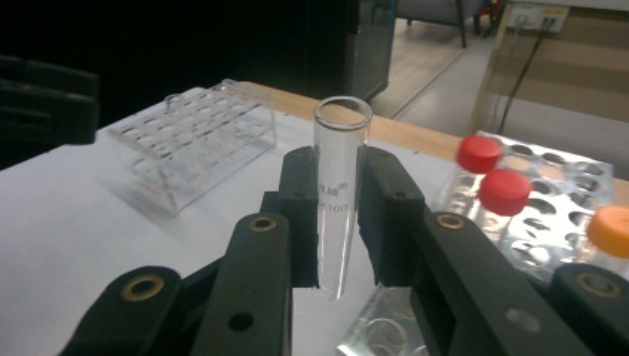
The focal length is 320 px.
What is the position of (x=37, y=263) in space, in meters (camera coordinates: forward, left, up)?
(0.277, 0.239, -0.074)

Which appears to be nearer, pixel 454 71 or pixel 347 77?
pixel 347 77

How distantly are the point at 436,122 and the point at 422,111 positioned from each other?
14.2 cm

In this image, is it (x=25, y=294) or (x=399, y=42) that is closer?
(x=25, y=294)

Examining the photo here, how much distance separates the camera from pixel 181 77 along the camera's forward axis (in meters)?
1.254

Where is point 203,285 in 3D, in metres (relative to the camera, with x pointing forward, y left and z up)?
(0.066, 0.023, -0.022)

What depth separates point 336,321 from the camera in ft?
0.765

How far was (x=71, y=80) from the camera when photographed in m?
0.222

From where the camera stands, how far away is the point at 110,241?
296 mm

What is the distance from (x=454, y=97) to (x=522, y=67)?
0.932m

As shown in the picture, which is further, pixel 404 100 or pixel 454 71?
pixel 454 71

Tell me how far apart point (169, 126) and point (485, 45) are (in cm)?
349.8

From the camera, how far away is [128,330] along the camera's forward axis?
0.047 meters

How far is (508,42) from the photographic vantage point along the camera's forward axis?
1.235 metres

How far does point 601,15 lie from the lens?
105.0 cm

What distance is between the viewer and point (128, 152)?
0.324 metres

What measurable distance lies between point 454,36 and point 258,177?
364.2cm
